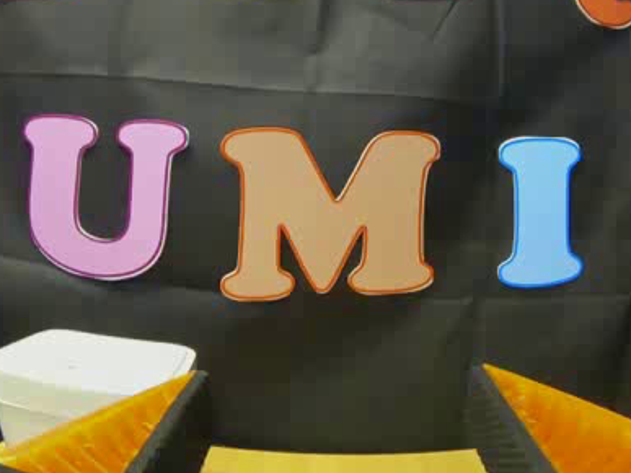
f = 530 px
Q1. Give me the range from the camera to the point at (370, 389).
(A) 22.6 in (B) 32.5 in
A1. B

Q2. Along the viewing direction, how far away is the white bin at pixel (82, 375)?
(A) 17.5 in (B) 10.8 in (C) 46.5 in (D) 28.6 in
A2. A

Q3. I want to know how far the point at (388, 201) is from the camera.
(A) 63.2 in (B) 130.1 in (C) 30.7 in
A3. C

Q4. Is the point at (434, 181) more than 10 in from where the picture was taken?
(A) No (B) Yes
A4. B

